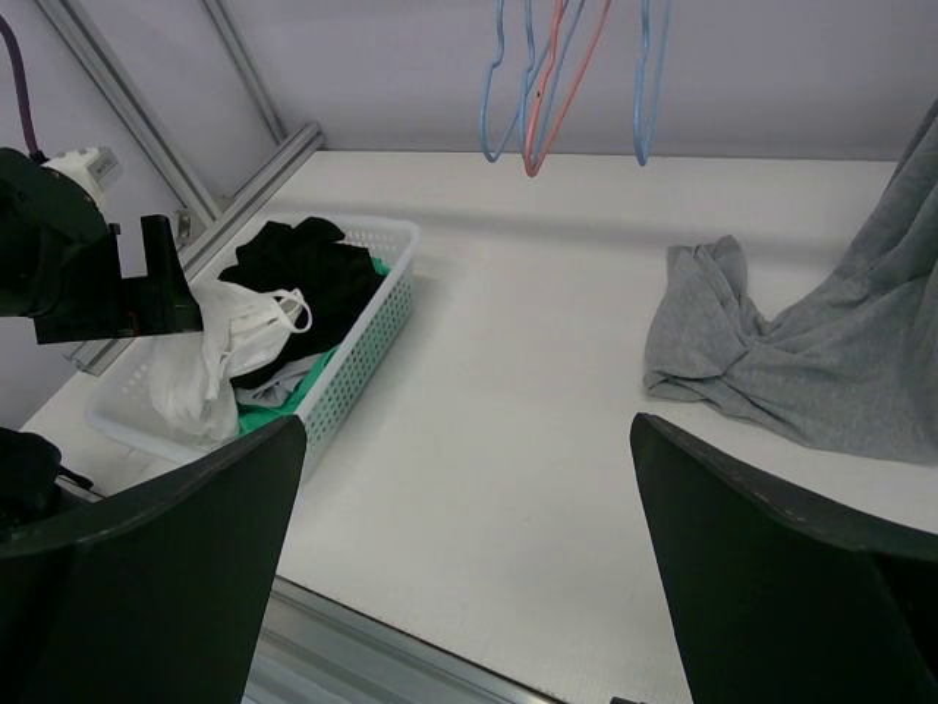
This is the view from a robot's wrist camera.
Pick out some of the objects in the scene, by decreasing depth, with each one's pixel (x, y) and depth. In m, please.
1. black cloth: [336, 279], 0.610 m
2. white plastic basket: [120, 406], 0.605 m
3. gray cloth: [273, 393], 0.593 m
4. white cloth: [245, 330], 0.552 m
5. gray cloth: [850, 367], 0.502 m

